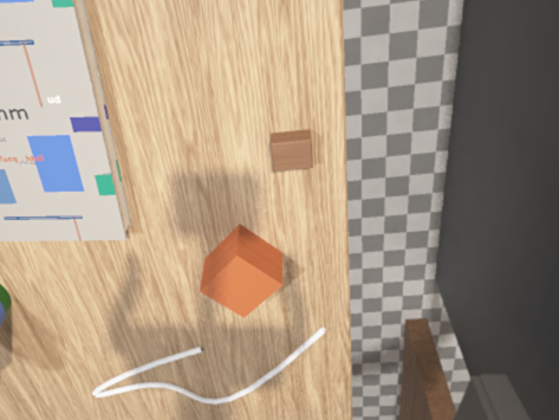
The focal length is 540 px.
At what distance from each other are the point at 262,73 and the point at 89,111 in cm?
11.4

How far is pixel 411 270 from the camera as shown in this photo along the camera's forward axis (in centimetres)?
139.2

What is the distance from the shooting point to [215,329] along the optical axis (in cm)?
48.3

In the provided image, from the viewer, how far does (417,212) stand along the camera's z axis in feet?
4.24

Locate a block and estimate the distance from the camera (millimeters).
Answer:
[291,150], 364 millimeters

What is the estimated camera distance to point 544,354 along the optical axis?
30.57 inches

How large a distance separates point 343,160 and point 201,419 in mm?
335

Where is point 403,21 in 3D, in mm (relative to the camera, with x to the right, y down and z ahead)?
(228, -348, 1052)

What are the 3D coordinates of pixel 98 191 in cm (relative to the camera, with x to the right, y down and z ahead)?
(-12.8, -1.3, 37.6)

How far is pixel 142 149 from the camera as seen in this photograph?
0.38m

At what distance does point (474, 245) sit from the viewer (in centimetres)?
106.2

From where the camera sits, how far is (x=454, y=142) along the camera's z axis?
3.778ft

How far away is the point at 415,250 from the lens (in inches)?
53.38
